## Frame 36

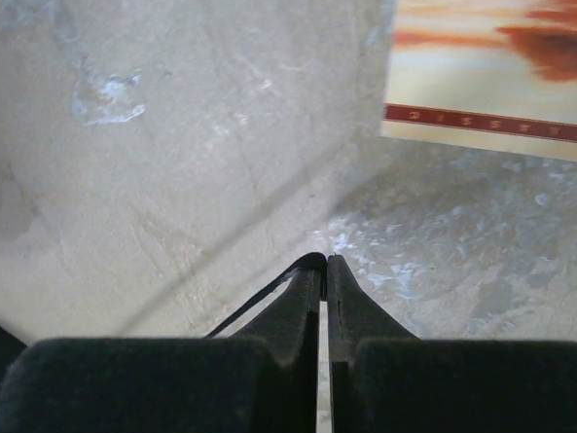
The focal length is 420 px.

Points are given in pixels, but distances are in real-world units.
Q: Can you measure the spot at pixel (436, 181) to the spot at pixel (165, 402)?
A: 125 mm
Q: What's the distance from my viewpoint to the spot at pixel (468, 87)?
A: 101 mm
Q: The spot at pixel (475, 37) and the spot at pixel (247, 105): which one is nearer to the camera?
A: the spot at pixel (475, 37)
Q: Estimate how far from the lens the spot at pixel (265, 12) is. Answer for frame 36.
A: 129 mm
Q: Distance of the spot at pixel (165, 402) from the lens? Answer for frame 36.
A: 33 mm
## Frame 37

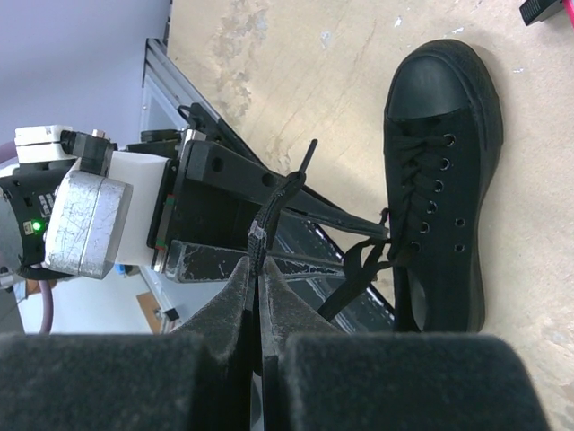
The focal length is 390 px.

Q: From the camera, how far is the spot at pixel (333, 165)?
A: 429 mm
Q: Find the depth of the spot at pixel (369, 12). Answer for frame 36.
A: 119 mm
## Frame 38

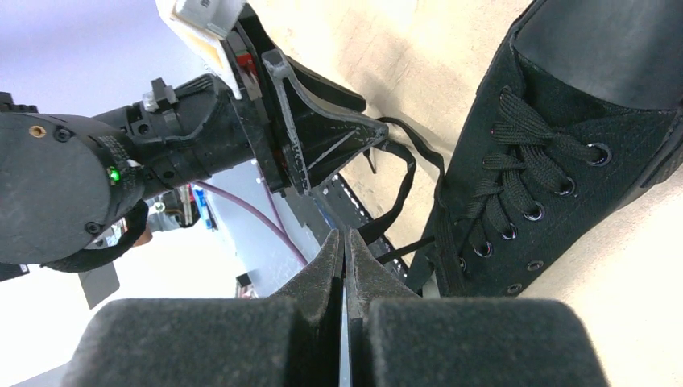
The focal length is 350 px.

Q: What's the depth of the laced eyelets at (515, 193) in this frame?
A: 154 mm
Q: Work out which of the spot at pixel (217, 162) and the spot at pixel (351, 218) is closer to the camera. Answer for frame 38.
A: the spot at pixel (217, 162)
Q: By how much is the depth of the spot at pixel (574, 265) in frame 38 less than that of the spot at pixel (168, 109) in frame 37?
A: 495 mm
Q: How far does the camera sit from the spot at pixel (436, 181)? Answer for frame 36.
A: 139 mm
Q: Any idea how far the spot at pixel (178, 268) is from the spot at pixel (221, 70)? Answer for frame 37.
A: 426 mm
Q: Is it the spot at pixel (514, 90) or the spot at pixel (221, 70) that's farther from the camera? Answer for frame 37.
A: the spot at pixel (221, 70)
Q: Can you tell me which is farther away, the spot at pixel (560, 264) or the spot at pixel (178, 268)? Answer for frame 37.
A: the spot at pixel (560, 264)
